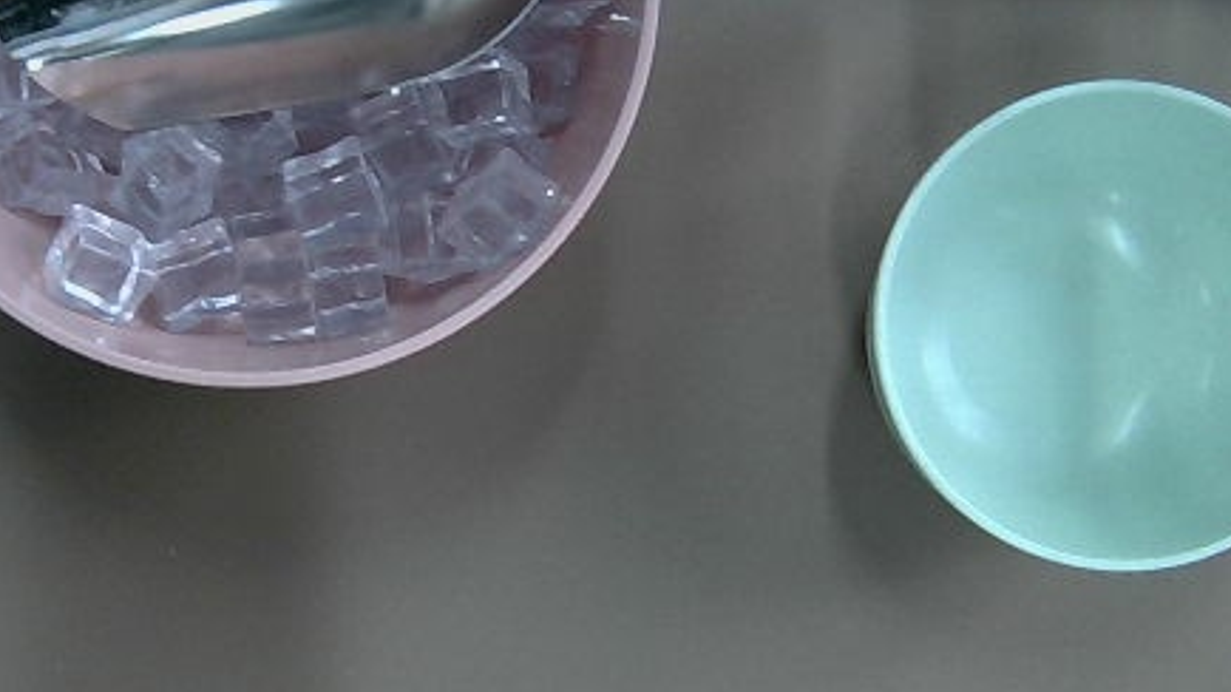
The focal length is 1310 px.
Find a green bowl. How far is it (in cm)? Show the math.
Location: (1118, 330)
Edge pixels: (1010, 545), (1228, 109)
Apparent span = sqrt((1228 - 1010)**2 + (545 - 109)**2) = 487 px
Actual span ~ 13.6 cm
Depth = focal length * actual span / apparent span = 1310 * 13.6 / 487 = 36.6 cm
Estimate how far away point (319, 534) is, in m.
0.407
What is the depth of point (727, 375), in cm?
41.1
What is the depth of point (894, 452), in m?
0.411
